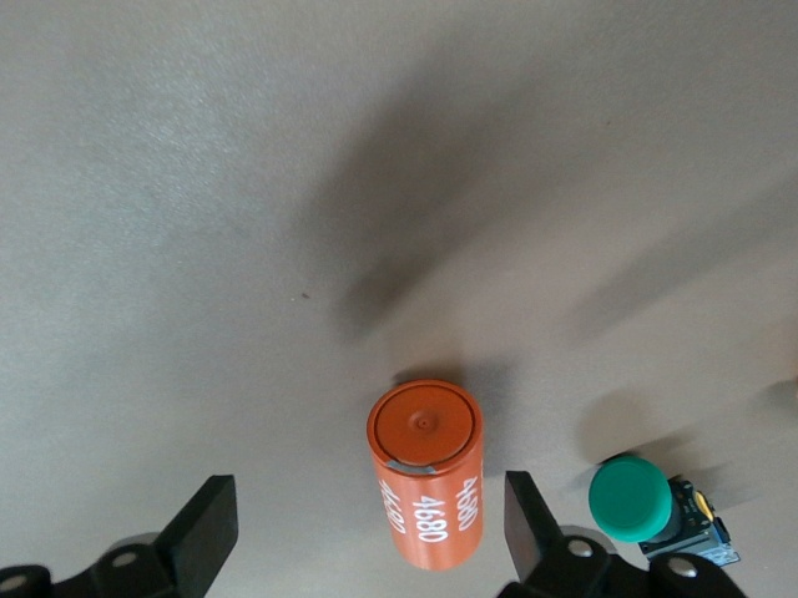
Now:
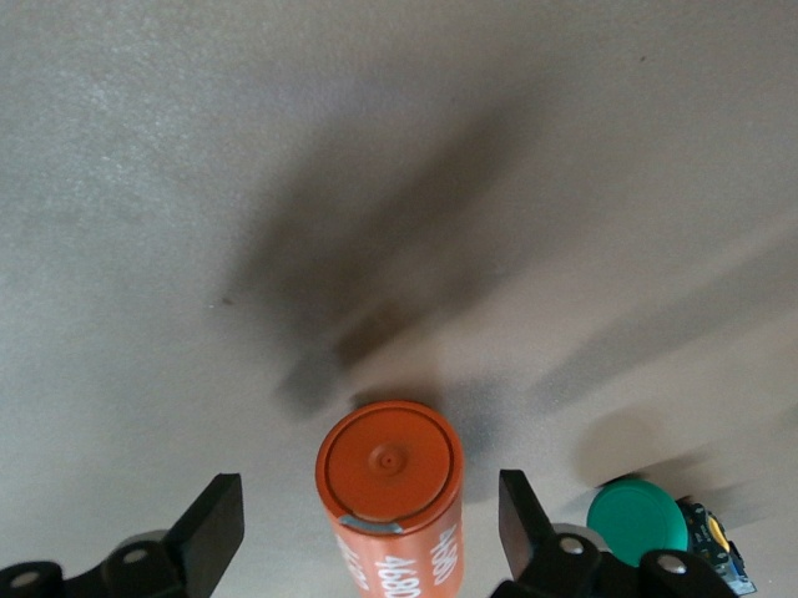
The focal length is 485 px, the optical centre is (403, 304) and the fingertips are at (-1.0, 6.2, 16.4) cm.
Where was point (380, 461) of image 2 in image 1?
[417, 423]
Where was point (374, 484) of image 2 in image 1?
[412, 439]
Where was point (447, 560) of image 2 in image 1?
[469, 508]
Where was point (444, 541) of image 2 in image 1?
[467, 488]
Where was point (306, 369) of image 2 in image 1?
[359, 351]
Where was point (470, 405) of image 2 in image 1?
[489, 384]
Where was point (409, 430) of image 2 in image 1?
[440, 401]
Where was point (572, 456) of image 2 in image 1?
[575, 434]
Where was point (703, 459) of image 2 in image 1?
[689, 439]
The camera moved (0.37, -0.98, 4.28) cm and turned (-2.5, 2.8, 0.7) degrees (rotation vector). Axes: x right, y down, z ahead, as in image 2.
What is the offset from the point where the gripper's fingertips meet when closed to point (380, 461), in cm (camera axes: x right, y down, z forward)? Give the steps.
Match in image 1: (417, 423)
Lens distortion: small
Without the rotation = (417, 423) rotated by (2.5, -2.8, -0.7) degrees = (395, 401)
Shift in y = 401 - 461 = -60 px
Pixels from centre = 401 - 304 = 97 px
Depth = (focal length * move down - pixels from centre * move ahead) / shift = (485 * (-0.98) - 97 * 4.28) / (-60) = (-475.3 - 415.16) / (-60) = -890.46 / (-60) = 14.8 cm
Right of the camera = (x - centre x) * depth / focal length = (380 - 403) * 14.8 / 485 = -0.7 cm
Down from the camera = (y - centre y) * depth / focal length = (461 - 304) * 14.8 / 485 = 4.8 cm
Offset = (right, down, depth) - fingertips = (-0.7, 4.8, 14.8) - (-1.0, 6.2, 16.4) = (0.3, -1.4, -1.6) cm
Between the fingers? maybe
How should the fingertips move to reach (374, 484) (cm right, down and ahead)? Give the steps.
Match in image 1: (412, 439)
Lens distortion: small
Without the rotation = (412, 439) rotated by (2.5, -2.8, -0.7) degrees = (390, 417)
Shift in y = 417 - 484 = -67 px
Pixels from centre = 417 - 304 = 113 px
Depth = (focal length * move down - pixels from centre * move ahead) / shift = (485 * (-0.98) - 113 * 4.28) / (-67) = (-475.3 - 483.64) / (-67) = -958.94 / (-67) = 14.3 cm
Right of the camera = (x - centre x) * depth / focal length = (374 - 403) * 14.3 / 485 = -0.9 cm
Down from the camera = (y - centre y) * depth / focal length = (484 - 304) * 14.3 / 485 = 5.3 cm
Offset = (right, down, depth) - fingertips = (-0.9, 5.3, 14.3) - (-1.0, 6.2, 16.4) = (0.1, -0.9, -2.1) cm
Between the fingers? maybe
